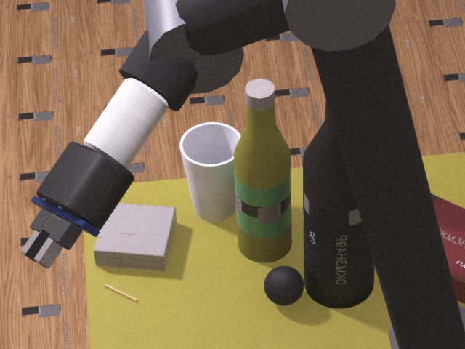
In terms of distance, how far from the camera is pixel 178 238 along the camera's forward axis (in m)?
1.991

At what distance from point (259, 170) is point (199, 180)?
0.113m

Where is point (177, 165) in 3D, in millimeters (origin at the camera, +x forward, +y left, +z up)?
(3096, 95, 16)

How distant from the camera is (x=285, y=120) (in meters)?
3.167

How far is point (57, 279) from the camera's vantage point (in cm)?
291.8

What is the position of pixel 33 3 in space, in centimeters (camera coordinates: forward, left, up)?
(342.2, 38.1, 32.7)

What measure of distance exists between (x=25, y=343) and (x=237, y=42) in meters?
1.436

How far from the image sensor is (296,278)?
74.52 inches

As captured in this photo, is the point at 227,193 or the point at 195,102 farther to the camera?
the point at 195,102

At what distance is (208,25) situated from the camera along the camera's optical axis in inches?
58.30

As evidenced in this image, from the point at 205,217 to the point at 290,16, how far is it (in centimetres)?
71.1

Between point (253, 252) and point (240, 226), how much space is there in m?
0.034

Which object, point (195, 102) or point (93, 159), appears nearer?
point (93, 159)

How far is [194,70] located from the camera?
61.03 inches

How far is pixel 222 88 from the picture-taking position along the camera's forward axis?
3.233 m

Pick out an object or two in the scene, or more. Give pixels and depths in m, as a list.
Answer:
- box (136, 237): 1.959 m
- cup (211, 169): 1.934 m

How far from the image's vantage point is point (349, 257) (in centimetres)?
185.4

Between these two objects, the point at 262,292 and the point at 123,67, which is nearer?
the point at 123,67
